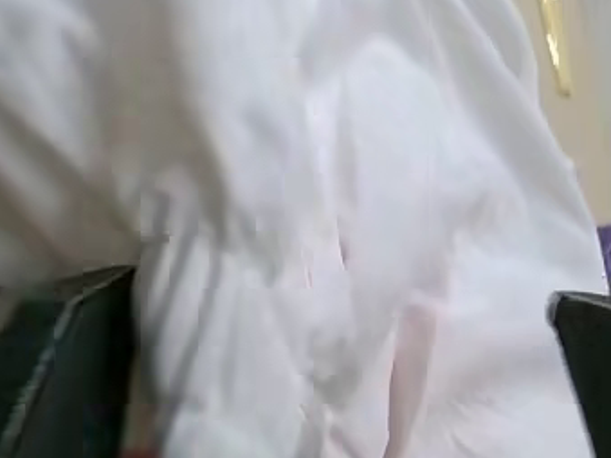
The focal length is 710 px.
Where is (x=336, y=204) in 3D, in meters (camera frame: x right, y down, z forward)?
(0.005, -0.004, 0.127)

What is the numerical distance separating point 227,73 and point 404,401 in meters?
0.083

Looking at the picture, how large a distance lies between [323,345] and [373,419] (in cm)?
3.4

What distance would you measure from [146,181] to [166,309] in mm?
17

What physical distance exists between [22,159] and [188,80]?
0.077 ft

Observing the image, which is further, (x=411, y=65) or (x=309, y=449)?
(x=411, y=65)

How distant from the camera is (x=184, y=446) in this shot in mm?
77

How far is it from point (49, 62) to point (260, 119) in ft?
0.090

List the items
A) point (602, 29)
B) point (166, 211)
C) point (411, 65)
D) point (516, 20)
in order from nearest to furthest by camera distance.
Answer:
1. point (166, 211)
2. point (411, 65)
3. point (516, 20)
4. point (602, 29)

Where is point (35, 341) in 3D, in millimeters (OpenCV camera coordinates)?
(-26, 11, 67)

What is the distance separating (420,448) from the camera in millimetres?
145

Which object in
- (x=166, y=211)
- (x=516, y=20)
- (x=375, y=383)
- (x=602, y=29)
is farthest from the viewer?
(x=602, y=29)

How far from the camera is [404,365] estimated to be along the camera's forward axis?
0.479 feet

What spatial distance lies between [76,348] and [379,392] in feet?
0.248

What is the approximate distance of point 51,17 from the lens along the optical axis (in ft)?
0.299

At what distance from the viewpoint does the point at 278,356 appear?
8.8 cm

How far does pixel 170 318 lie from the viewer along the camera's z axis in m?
0.079

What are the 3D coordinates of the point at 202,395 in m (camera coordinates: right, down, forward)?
(-0.012, 0.019, 0.079)

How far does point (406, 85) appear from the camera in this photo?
171 mm

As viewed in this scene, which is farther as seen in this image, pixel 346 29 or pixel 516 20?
pixel 516 20

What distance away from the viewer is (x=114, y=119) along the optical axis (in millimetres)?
90

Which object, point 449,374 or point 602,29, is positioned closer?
point 449,374

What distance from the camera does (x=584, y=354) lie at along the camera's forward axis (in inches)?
3.73
